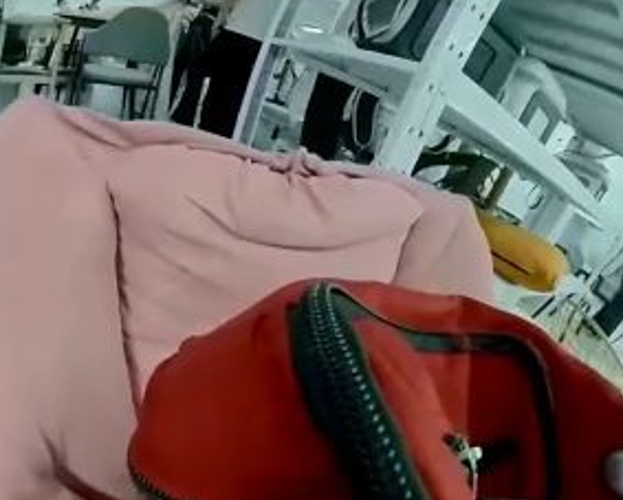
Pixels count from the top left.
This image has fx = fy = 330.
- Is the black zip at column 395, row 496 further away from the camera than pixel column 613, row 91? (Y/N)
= N
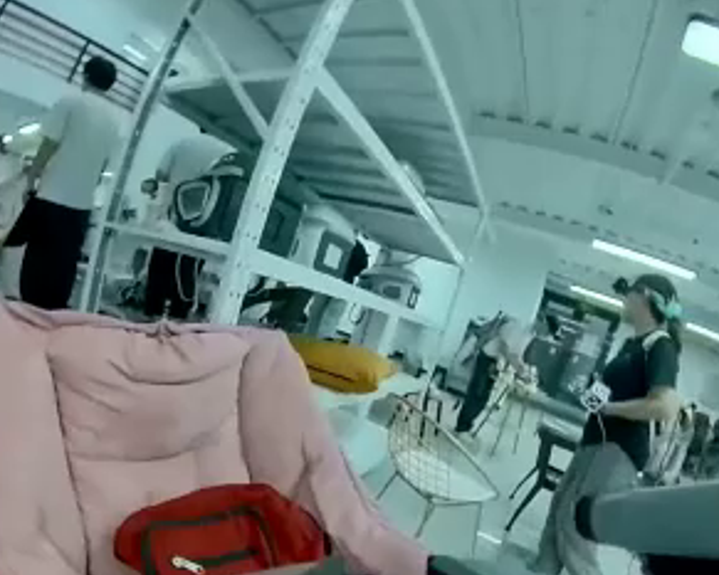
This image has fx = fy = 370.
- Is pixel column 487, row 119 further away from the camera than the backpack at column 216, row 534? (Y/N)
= Y
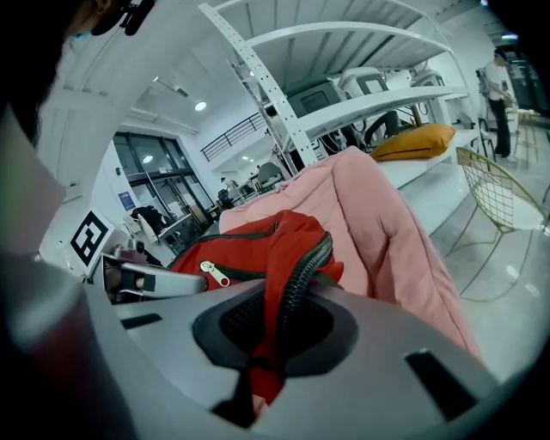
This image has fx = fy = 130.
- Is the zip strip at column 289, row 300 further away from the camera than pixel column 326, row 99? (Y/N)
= N
